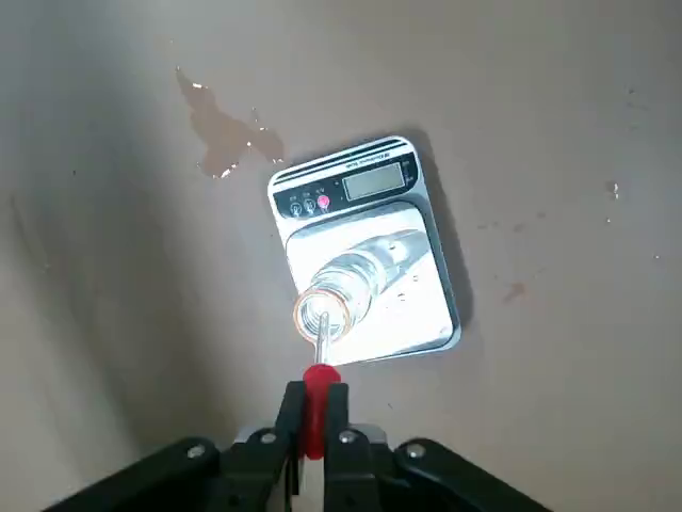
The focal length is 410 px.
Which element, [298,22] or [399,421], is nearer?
[298,22]

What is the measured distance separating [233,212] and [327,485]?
15.21 inches

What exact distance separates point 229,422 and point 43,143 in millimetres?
401

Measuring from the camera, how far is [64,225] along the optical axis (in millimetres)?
502

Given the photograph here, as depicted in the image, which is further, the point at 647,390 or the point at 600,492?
the point at 600,492

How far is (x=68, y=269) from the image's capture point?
0.516 metres

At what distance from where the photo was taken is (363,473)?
8.8 cm

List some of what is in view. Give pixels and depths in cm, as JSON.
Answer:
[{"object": "electronic balance", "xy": [368, 249], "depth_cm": 37.6}, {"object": "red-topped dropper", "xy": [320, 379], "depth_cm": 15.1}]

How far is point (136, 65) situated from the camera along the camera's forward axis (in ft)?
1.406

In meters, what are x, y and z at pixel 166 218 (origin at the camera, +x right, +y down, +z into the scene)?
(-0.197, -0.045, 0.463)

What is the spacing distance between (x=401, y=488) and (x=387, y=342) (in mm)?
302

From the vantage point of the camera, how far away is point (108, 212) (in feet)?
1.579

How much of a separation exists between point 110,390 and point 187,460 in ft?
1.772

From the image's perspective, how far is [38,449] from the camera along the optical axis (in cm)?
61.2

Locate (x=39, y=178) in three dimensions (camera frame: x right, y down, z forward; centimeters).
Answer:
(-36.6, -9.6, 49.5)

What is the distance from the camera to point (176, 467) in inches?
3.81

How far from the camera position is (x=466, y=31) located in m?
0.344
